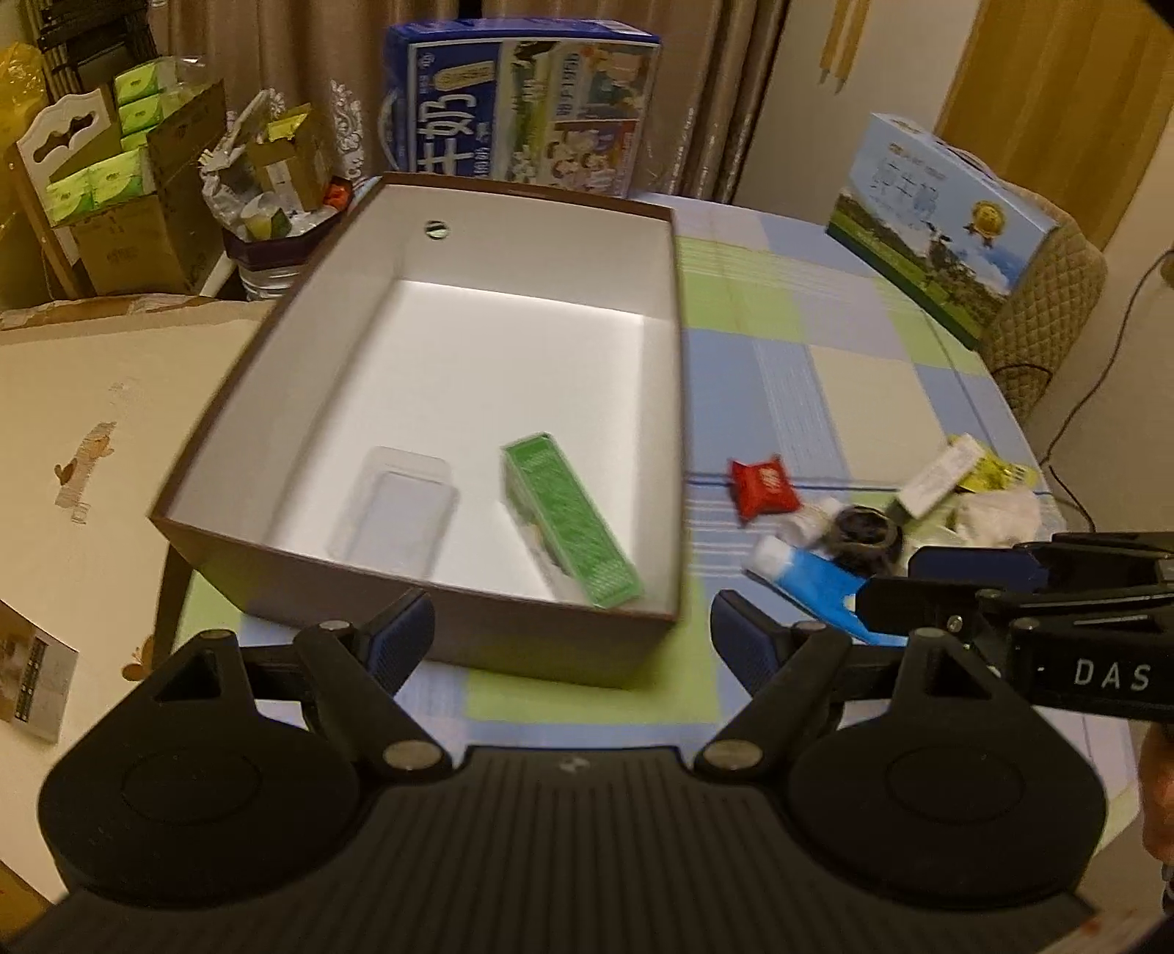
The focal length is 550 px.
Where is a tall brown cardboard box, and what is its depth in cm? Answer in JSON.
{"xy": [161, 240], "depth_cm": 77.6}
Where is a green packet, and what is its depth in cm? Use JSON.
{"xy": [572, 544], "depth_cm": 28.6}
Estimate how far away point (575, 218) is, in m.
0.418
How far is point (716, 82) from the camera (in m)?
1.145
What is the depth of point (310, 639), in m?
0.089
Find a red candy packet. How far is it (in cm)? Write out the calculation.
Location: (760, 488)
Endpoints: (758, 463), (769, 513)
Apparent size = √((769 - 758)² + (513 - 463)²) = 51 px
Real size ≈ 3.7 cm
Depth = focal length · real size / apparent size = 550 · 3.7 / 51 = 39.9 cm
